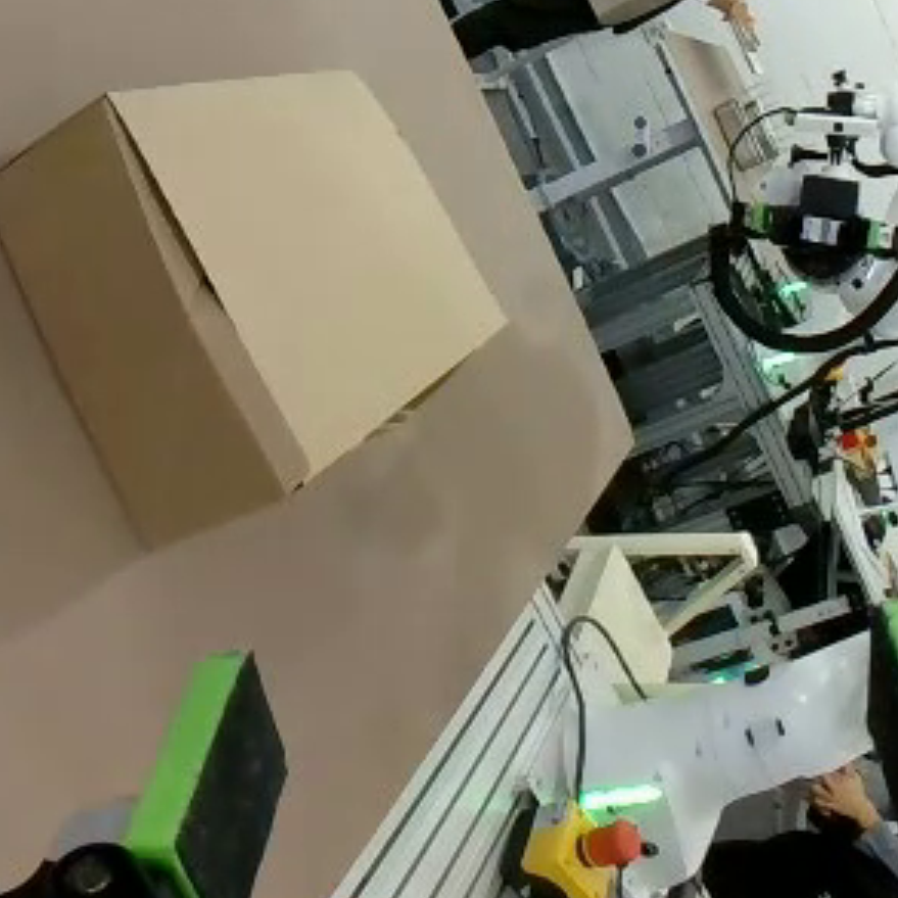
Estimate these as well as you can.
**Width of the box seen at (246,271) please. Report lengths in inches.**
Around 6.9 inches.

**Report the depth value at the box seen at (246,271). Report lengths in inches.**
Around 18.1 inches.

